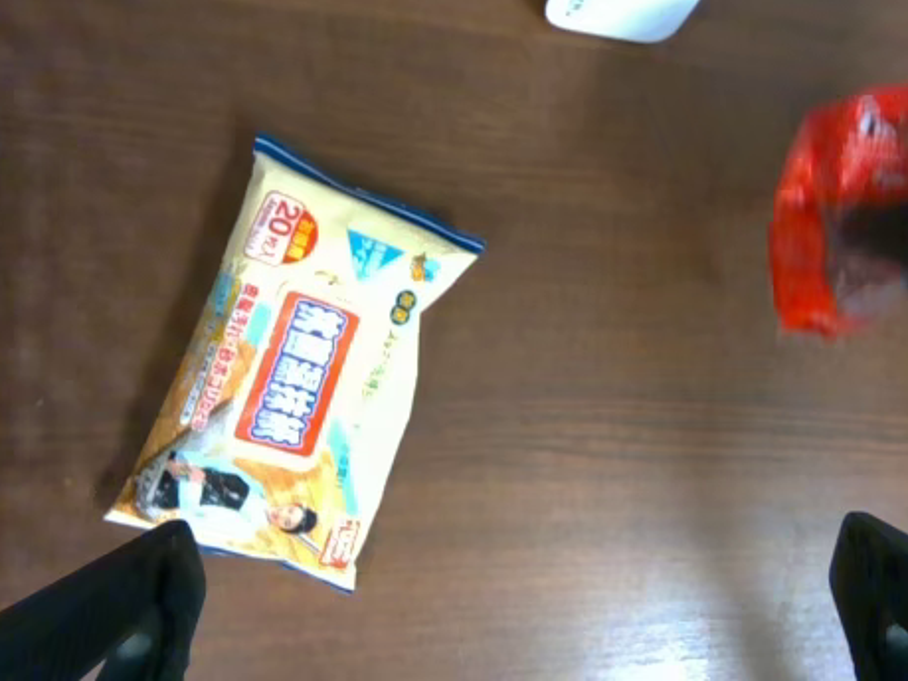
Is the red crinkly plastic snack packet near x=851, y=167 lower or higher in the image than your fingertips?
Higher.

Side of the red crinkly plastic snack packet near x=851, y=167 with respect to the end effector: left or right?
Right.

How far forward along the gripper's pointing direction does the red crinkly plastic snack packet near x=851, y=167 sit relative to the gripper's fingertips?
Approx. 275 millimetres.

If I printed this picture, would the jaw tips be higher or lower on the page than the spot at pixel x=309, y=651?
Higher.

